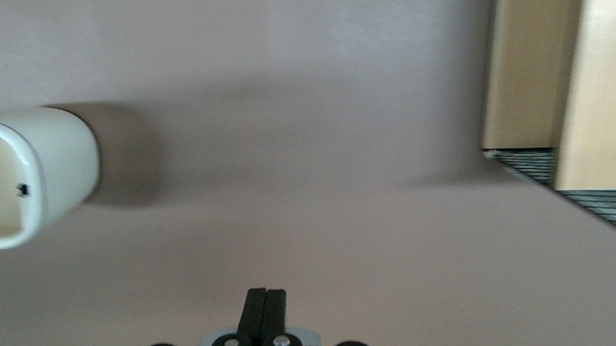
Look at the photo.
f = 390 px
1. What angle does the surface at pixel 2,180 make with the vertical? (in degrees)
65 deg
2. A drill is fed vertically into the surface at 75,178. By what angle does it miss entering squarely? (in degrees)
87 deg
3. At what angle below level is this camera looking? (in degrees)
73 deg
